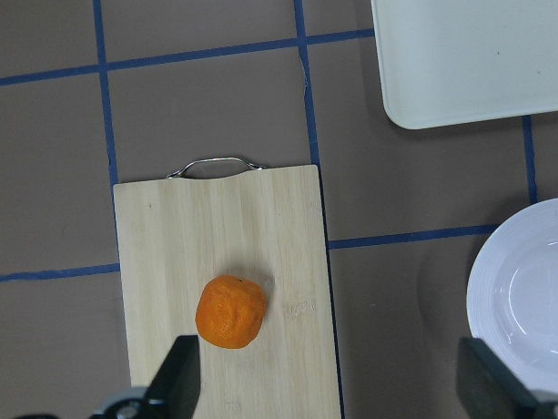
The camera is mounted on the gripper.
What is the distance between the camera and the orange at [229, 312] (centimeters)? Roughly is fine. 43 centimeters
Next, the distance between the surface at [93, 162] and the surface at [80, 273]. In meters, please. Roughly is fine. 0.14 meters
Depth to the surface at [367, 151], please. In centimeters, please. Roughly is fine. 48 centimeters
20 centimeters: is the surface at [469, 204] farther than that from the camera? yes
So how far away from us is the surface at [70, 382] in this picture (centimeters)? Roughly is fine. 52 centimeters
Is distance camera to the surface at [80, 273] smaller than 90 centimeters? yes
